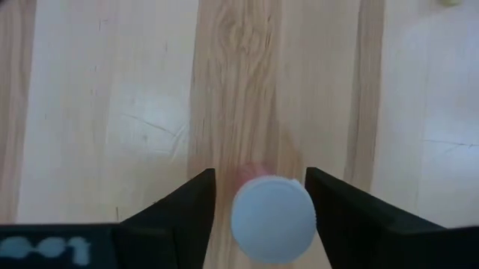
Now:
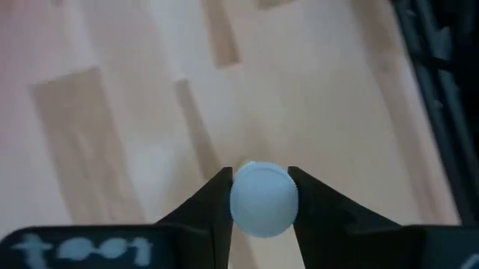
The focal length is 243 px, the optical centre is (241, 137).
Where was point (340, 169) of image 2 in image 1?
[468, 26]
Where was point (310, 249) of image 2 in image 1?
on the gripper
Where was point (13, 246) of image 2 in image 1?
on the gripper
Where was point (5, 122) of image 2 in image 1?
out of view
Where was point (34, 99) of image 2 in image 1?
out of view
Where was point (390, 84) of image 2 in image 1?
out of view
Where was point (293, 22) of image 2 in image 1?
out of view
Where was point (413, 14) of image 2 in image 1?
out of view
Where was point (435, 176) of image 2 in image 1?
out of view
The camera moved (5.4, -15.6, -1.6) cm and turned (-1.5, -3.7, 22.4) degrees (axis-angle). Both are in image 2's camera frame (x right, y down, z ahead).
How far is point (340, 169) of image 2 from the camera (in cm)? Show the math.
Same point in image 1: (468, 26)
Lens distortion: small
With the camera's turn undone = (468, 26) rotated by (1.5, 3.7, -22.4) degrees = (436, -76)
Parallax in y = -76 − 169 = -245 px
Pixels from centre = -76 − 137 = -213 px
Depth = (focal length × move down − pixels from centre × move ahead) ÷ parallax = (243 × (-15.6) − (-213) × (-1.6)) ÷ (-245) = (-3790.8 − 340.8) ÷ (-245) = -4131.6 ÷ (-245) = 16.9 cm
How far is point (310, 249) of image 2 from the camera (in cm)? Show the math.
Same point in image 1: it moves with the camera, so can't triangulate
Estimated depth ≈ 7.7 cm
